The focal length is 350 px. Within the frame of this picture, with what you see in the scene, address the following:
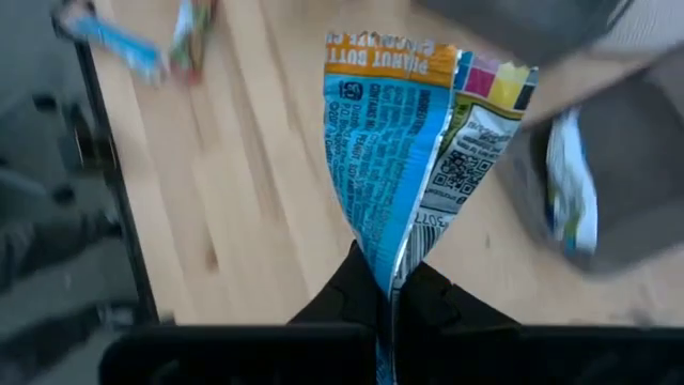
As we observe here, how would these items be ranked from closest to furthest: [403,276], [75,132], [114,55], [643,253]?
1. [403,276]
2. [643,253]
3. [75,132]
4. [114,55]

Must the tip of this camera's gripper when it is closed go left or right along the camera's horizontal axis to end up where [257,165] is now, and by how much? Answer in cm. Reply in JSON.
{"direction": "left", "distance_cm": 11.0}

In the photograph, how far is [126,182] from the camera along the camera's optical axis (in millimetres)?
423

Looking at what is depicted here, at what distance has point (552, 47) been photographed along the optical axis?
1.141ft

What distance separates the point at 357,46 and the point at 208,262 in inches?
14.98

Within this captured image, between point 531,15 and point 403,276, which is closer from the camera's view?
point 403,276

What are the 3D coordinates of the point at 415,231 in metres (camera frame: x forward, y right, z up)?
(0.079, 0.016, -0.008)

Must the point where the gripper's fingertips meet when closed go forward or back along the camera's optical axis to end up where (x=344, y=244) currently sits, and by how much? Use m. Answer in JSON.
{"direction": "forward", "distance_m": 0.271}

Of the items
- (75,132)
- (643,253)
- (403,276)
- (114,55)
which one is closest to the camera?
(403,276)

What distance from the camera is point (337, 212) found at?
382 mm

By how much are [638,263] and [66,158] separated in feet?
1.99

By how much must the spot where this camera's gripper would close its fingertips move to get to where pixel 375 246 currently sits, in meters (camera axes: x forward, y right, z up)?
(-0.030, -0.003, 0.007)

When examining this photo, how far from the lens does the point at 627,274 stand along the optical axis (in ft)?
1.11

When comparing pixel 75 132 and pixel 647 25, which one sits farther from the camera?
pixel 75 132

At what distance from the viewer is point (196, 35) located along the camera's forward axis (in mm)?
405

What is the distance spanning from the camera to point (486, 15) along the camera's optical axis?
0.36 meters

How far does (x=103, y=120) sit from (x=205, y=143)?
144 mm

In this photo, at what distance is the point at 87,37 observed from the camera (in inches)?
16.52

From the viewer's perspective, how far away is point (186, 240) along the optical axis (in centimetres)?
40.8

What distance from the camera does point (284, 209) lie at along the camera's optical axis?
15.40 inches

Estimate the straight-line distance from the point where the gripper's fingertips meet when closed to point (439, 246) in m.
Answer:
0.28

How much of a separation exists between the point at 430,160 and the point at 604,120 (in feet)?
1.20

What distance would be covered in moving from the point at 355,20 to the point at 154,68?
0.25 m

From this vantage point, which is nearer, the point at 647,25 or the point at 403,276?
the point at 403,276

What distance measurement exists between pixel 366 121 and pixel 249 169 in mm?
340

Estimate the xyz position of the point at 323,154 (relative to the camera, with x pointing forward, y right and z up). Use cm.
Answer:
(38.7, -2.3, 4.5)

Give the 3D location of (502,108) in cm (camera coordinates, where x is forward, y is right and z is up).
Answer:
(7.9, 3.7, 2.0)
